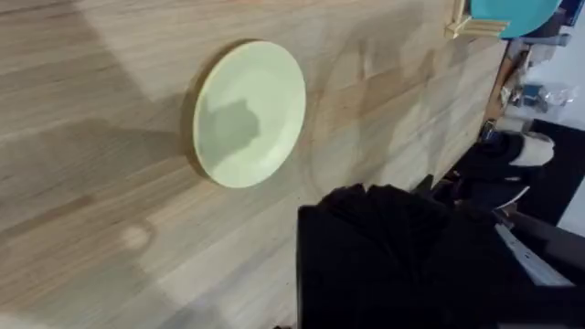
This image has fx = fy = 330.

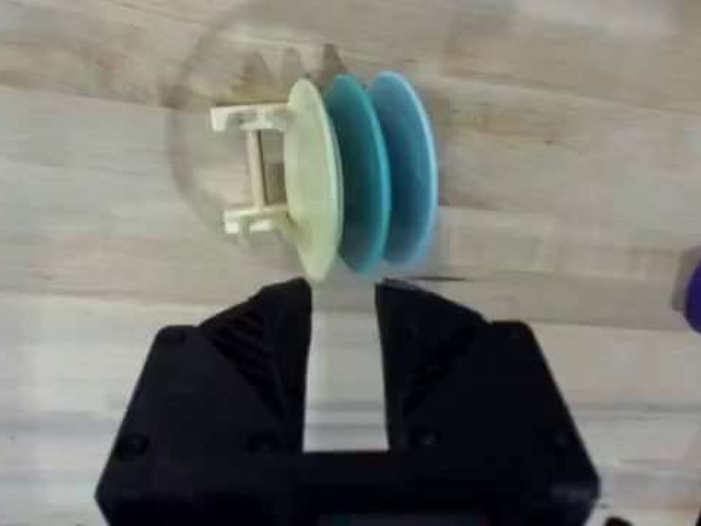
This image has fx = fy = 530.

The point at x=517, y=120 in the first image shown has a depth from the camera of 232 cm.
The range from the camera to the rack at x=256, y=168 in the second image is 36 cm.
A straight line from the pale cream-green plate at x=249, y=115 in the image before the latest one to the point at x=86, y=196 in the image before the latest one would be 12 cm long.
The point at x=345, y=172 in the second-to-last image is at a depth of 43 cm.
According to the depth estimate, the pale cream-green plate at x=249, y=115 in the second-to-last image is 26 cm from the camera.
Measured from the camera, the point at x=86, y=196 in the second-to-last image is 19 cm away.
